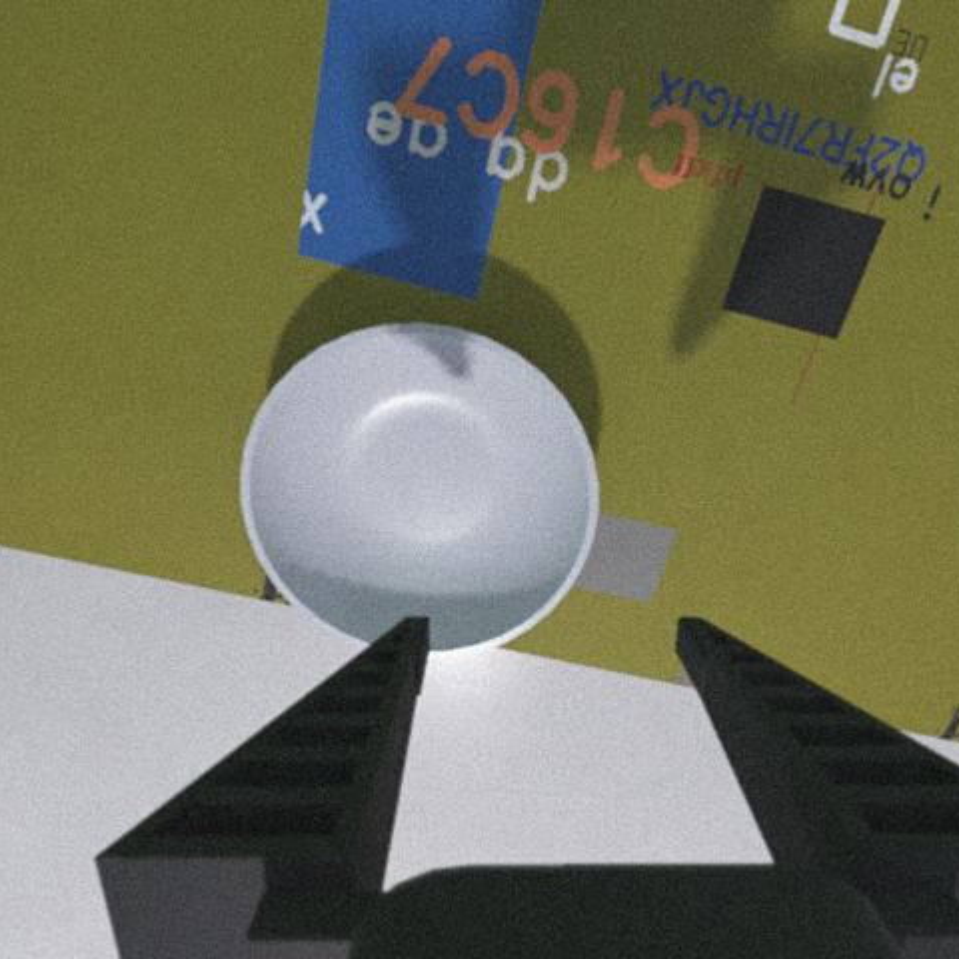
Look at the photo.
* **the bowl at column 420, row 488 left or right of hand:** left
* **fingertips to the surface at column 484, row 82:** 6.8 inches
